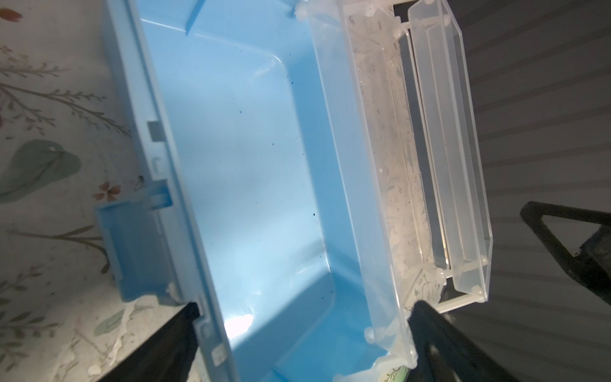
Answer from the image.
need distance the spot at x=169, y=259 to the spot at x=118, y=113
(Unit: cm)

Around 10.0 centimetres.

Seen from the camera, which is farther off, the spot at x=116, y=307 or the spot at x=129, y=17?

The spot at x=116, y=307.

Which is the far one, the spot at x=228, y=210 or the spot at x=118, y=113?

The spot at x=228, y=210.

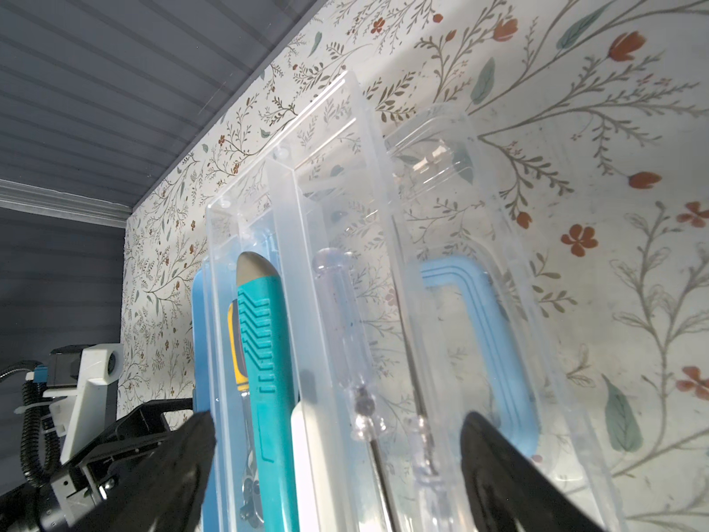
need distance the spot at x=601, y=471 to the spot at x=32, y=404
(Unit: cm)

Around 41.4 centimetres.

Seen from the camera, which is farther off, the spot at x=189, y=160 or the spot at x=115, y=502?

The spot at x=189, y=160.

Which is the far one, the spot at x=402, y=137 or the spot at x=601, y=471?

The spot at x=402, y=137.

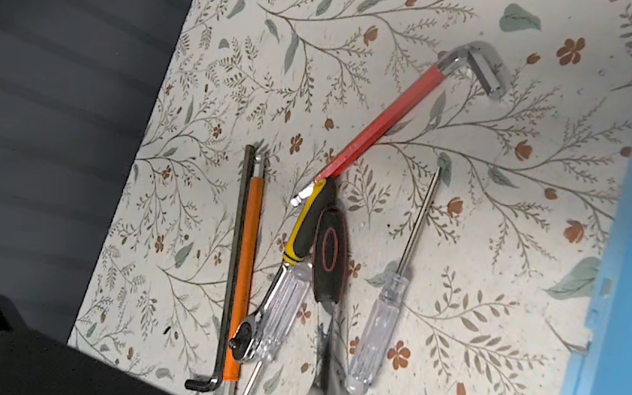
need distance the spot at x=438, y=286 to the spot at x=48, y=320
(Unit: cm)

Around 56.2 centimetres.

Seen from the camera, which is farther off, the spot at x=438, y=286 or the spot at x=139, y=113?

The spot at x=139, y=113.

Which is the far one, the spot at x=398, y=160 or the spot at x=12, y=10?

The spot at x=12, y=10.

